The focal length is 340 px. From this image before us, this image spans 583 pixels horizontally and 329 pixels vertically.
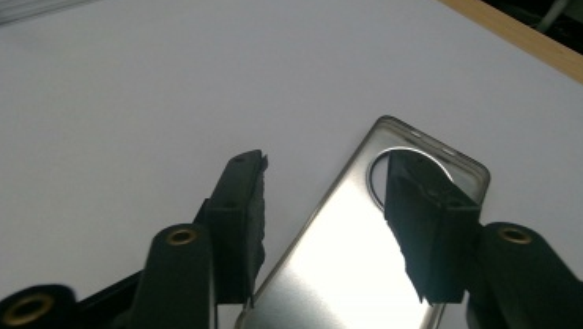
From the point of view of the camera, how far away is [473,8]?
1.294 ft

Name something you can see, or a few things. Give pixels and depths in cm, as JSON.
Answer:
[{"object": "case", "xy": [356, 257], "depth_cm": 18.2}]

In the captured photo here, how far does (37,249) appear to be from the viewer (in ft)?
0.545

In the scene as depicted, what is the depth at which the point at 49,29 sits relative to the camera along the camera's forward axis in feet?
0.837

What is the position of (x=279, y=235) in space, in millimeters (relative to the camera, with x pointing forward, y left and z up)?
(185, 6, -38)

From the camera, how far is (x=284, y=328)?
15.9 centimetres

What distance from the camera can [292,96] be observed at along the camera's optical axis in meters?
0.245

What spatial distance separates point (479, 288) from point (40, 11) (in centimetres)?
33.6

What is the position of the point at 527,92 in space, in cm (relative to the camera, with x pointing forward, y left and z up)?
(28.3, -19.8, 6.1)

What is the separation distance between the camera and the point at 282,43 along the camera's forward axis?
27.9 cm

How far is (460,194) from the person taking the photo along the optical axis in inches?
2.98

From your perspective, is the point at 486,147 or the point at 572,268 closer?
the point at 572,268

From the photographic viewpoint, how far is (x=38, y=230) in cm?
17.1

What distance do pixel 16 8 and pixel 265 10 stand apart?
0.193m

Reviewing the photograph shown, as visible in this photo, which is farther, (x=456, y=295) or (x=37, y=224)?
(x=37, y=224)

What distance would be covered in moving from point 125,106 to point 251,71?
91mm

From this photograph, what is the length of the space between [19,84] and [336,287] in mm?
235

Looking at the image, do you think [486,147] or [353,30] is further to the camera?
[353,30]
